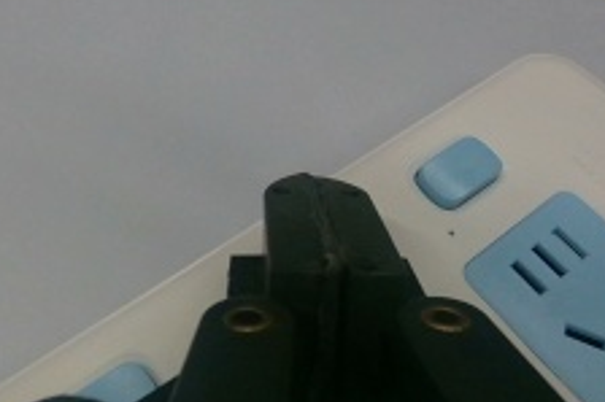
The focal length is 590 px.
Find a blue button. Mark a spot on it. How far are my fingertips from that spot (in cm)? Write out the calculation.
Where the fingertips would meet: at (304, 227), depth ≈ 11.2 cm
Blue button: at (460, 174), depth ≈ 12.3 cm
Forward = object depth − fingertip depth = 12.3 − 11.2 = 1.1 cm
Right of the fingertips ≈ 3.3 cm
Down from the fingertips ≈ -1.1 cm
Straight-line distance = √(forward² + right² + down²) = √(1.1² + 3.3² + (-1.1)²) = 3.6 cm
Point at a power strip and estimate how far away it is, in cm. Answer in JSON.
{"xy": [568, 225], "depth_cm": 12.0}
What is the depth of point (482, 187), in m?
0.123
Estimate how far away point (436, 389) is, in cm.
6.1
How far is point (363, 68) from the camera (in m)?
0.182
